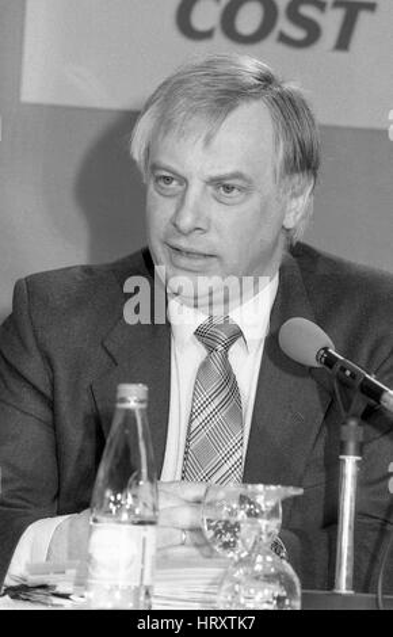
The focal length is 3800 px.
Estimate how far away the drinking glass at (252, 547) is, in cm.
323.6
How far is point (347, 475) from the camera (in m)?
3.26
